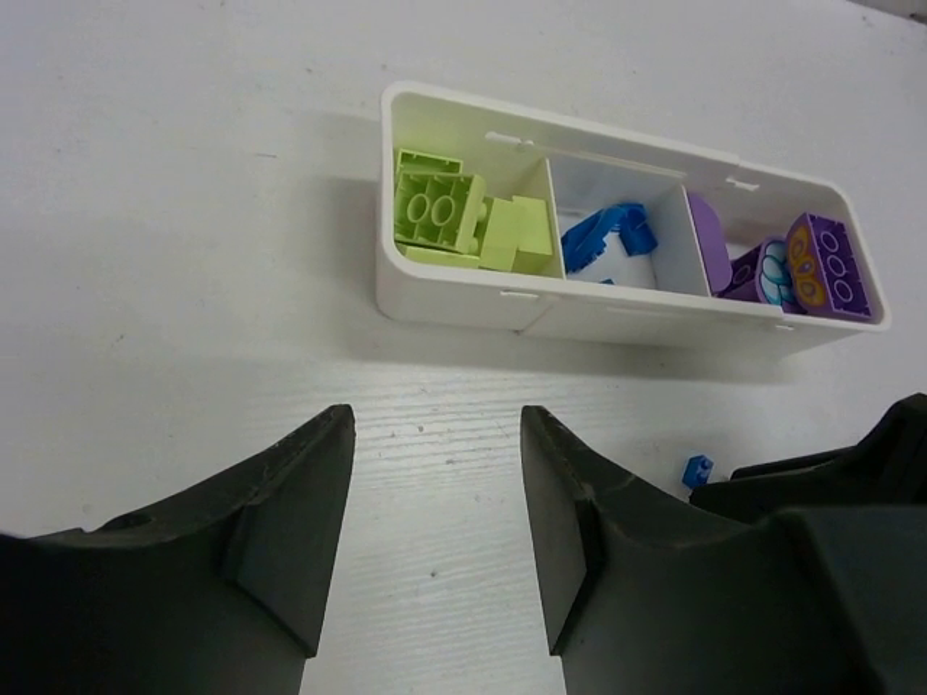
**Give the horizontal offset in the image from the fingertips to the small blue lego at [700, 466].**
Roughly 5 inches right.

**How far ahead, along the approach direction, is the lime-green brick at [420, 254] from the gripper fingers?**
About 4 inches.

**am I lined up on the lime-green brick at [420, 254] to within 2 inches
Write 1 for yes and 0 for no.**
1

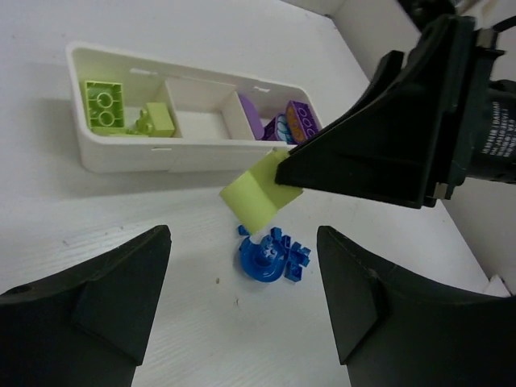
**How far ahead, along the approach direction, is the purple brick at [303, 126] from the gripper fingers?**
About 9 inches.

